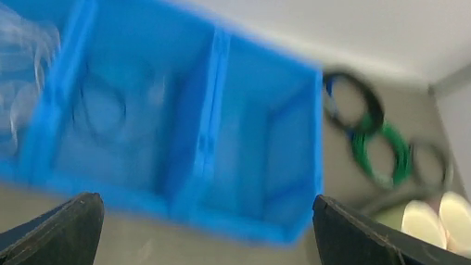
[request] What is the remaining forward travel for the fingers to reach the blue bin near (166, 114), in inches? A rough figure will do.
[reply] Approx. 11 inches.
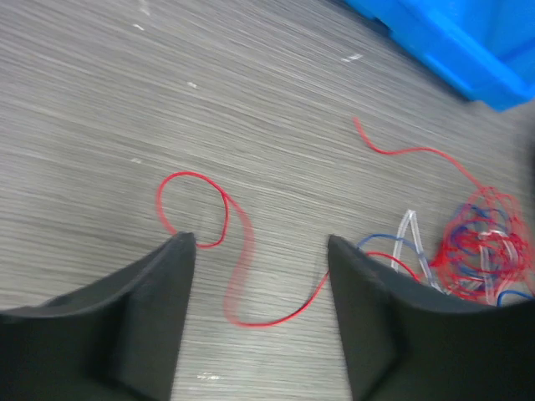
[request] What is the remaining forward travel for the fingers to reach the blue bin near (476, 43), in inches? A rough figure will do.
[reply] Approx. 8 inches.
